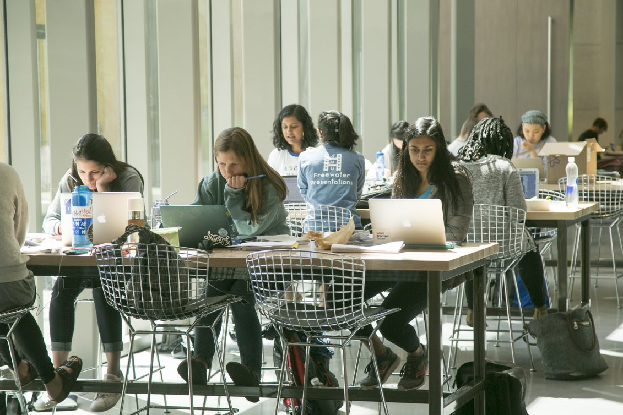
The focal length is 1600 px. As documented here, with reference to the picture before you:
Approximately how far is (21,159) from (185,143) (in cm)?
181

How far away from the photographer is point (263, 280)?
628cm

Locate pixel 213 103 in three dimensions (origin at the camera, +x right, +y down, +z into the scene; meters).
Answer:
(-0.77, -0.82, 12.53)

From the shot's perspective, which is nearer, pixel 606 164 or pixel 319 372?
pixel 319 372

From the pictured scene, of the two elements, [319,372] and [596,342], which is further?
[596,342]

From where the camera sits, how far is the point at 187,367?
6.85 metres

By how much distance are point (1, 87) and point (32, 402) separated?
201 cm

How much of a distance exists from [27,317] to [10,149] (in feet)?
7.73

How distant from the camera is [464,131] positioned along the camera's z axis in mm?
16022

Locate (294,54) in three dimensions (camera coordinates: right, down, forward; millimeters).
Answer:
(-165, -1526, 16011)

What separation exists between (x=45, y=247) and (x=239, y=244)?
34.6 inches

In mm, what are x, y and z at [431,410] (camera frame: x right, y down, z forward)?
(462, 783, 6160)

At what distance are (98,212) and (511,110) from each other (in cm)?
1740

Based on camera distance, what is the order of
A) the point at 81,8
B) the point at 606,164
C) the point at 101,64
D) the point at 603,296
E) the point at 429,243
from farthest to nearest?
the point at 606,164, the point at 603,296, the point at 101,64, the point at 81,8, the point at 429,243

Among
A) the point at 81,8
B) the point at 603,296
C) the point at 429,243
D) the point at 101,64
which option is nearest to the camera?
the point at 429,243

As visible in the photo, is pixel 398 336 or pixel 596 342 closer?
pixel 398 336

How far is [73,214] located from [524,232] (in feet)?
10.4

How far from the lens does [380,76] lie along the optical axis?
749 inches

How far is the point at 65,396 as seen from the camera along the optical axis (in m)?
7.11

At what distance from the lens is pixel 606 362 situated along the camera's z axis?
31.6ft

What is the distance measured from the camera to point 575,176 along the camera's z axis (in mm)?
11515

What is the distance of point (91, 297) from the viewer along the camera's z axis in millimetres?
9596

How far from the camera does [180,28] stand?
416 inches
